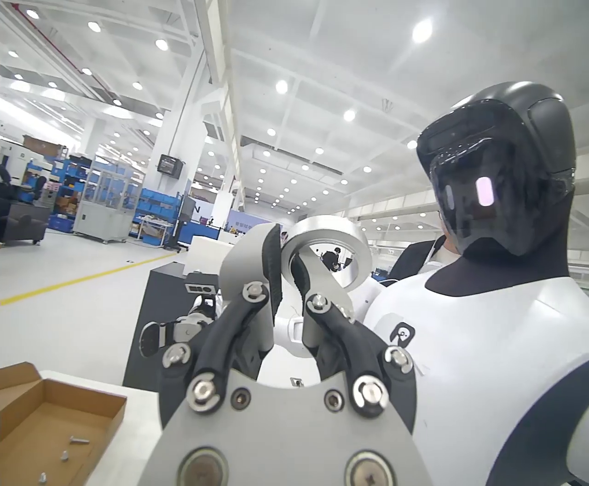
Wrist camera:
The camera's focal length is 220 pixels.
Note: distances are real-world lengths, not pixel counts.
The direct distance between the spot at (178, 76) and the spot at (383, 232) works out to 794 cm.
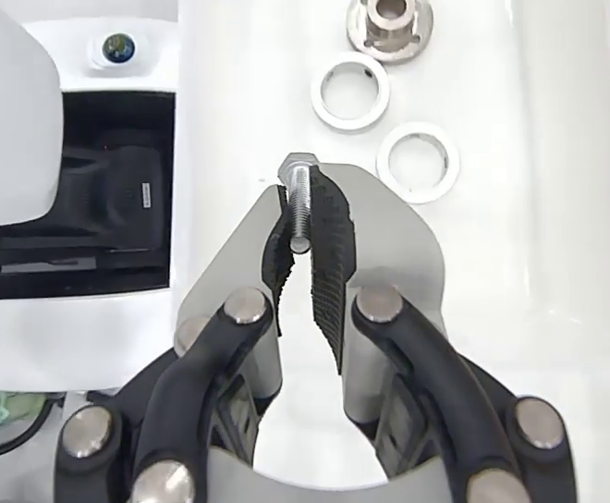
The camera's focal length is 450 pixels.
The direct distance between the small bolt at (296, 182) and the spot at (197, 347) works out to 6 cm.
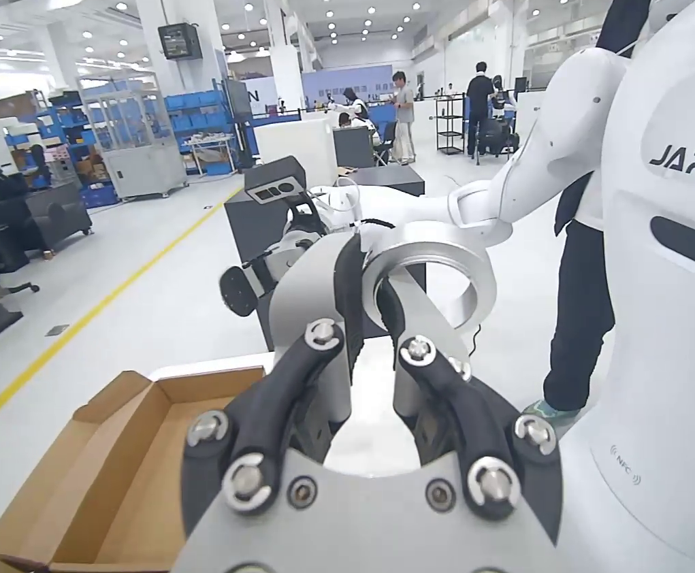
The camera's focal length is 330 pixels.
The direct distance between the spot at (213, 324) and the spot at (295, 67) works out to 610 cm.
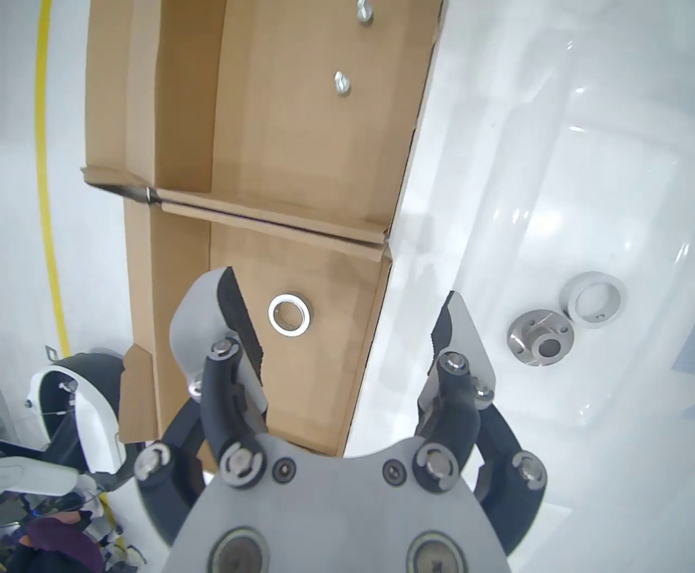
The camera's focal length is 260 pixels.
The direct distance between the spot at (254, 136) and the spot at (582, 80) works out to 29 cm.
